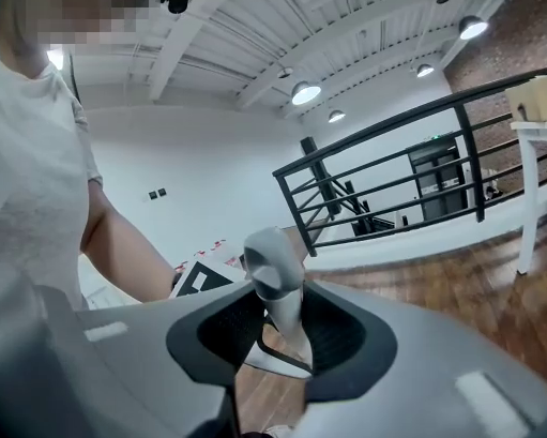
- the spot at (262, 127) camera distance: 3.63 meters
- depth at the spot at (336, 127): 5.04 meters
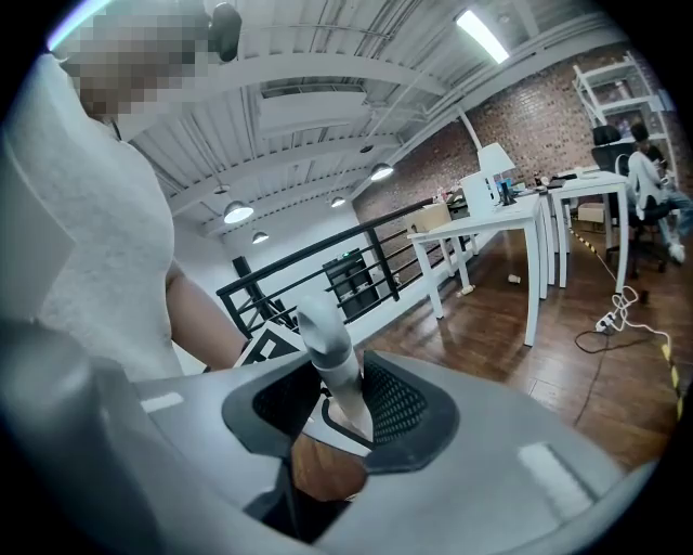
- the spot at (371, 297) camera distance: 7.73 meters
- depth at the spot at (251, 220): 5.29 meters
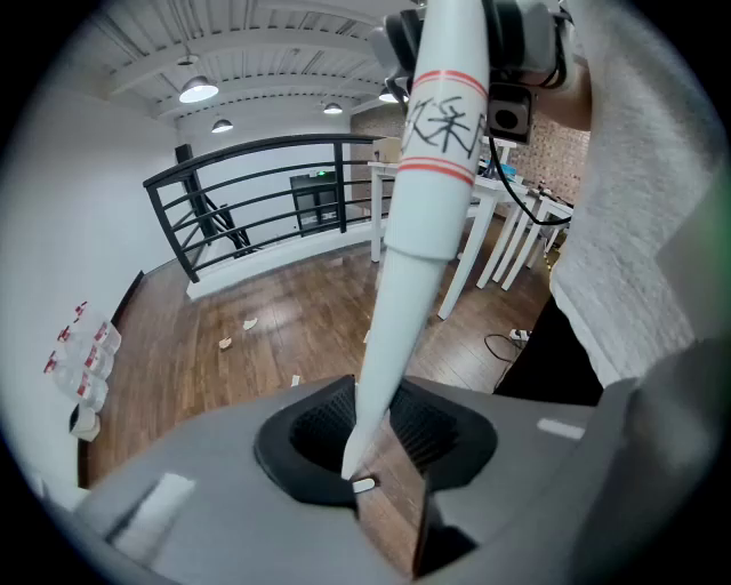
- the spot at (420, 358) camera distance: 0.83 meters
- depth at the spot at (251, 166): 4.03 meters
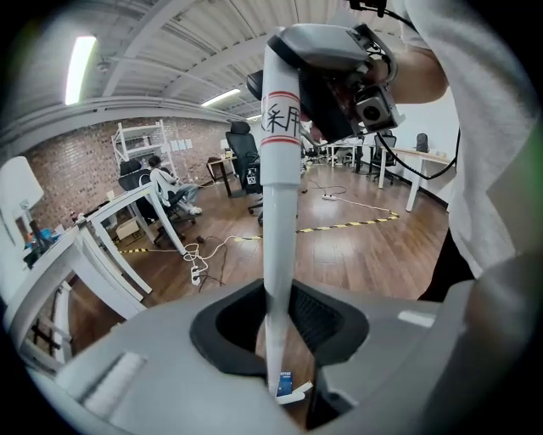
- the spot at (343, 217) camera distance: 1.34 meters
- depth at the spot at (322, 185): 2.36 meters
